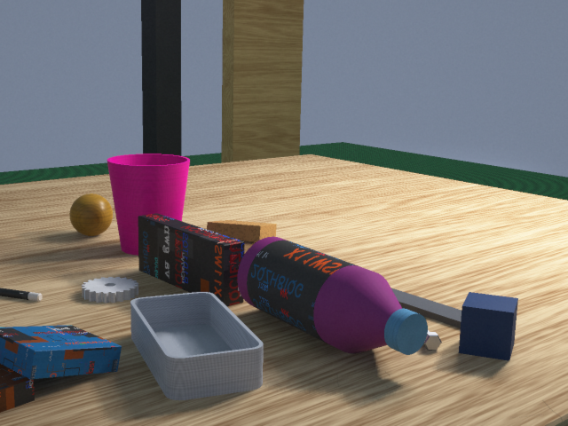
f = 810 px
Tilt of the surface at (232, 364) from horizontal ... 90°
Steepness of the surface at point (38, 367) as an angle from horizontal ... 90°
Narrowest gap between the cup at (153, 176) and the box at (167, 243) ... 3.7 cm
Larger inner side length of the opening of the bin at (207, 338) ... 12.5 cm
